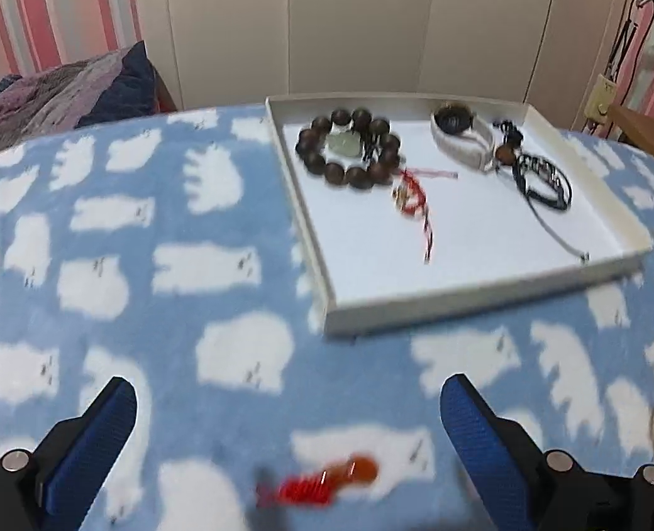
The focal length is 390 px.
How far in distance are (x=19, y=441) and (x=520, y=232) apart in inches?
15.75

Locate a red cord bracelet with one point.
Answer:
[414, 196]

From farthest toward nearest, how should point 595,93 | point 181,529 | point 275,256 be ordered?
point 595,93 > point 275,256 > point 181,529

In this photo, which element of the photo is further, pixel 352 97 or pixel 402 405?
pixel 352 97

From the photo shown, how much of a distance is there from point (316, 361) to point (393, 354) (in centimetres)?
4.7

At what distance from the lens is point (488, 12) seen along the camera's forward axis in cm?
89.6

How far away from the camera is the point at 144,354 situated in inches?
8.19

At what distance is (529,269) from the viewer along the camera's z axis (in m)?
0.28

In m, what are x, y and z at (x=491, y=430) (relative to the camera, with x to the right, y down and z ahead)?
(0.041, 0.039, 0.082)

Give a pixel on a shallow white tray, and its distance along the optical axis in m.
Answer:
(463, 301), 0.232 m

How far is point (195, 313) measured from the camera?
0.23 m

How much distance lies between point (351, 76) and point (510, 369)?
1021mm

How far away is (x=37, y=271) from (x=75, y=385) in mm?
106

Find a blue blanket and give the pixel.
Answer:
(173, 264)

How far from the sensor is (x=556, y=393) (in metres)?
0.22

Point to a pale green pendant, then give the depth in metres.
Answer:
(343, 144), 0.342 metres

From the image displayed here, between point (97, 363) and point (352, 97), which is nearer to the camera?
point (97, 363)

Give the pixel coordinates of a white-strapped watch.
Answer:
[460, 138]

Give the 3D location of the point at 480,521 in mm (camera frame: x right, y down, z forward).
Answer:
(88, 137, 165)

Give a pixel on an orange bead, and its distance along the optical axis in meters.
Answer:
[332, 477], 0.173 meters

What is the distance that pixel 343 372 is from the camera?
21.8 centimetres

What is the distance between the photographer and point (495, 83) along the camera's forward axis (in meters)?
1.08

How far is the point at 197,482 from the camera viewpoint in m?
0.17
